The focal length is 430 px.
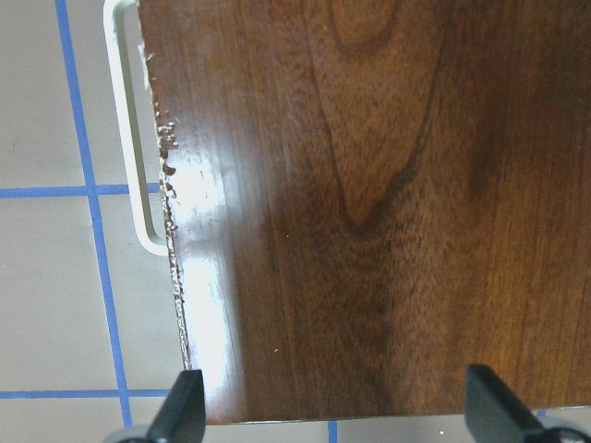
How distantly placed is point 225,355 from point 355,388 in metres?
0.079

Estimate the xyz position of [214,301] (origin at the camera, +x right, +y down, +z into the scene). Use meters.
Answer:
(-0.047, 0.044, 0.241)

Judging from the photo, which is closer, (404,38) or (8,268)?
(404,38)

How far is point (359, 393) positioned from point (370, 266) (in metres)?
0.080

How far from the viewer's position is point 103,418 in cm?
49.8

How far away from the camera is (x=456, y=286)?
23.9 cm

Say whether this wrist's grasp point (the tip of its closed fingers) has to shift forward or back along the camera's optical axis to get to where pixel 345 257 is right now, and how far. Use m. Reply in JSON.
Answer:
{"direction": "forward", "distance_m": 0.075}

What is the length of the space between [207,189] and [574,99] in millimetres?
192

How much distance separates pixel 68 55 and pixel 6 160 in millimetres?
124

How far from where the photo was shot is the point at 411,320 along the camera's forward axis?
0.799 feet

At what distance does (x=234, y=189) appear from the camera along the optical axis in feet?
0.741

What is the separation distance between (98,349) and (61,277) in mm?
90

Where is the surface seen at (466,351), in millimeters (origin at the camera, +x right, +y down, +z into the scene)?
(98, 74, 248)

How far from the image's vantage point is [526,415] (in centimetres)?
11.2

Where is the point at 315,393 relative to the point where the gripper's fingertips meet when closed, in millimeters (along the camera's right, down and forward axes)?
(-2, 44, 94)

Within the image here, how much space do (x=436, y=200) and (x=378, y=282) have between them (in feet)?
0.179

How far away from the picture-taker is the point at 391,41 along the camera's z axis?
0.208 m

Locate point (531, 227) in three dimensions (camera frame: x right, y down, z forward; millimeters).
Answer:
(126, 2, 230)

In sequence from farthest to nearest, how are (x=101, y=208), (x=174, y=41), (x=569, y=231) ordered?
1. (x=101, y=208)
2. (x=569, y=231)
3. (x=174, y=41)

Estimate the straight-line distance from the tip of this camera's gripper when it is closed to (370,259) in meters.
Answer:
0.088

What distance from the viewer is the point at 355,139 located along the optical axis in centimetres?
22.0

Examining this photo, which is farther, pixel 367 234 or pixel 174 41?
pixel 367 234

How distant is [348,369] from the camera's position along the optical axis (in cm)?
25.1

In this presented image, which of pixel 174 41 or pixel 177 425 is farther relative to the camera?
pixel 174 41

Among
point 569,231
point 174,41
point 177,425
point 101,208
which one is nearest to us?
point 177,425

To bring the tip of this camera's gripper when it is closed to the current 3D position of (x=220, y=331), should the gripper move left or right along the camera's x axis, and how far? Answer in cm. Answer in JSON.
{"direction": "left", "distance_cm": 5.7}

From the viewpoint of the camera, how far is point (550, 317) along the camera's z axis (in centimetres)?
24.4
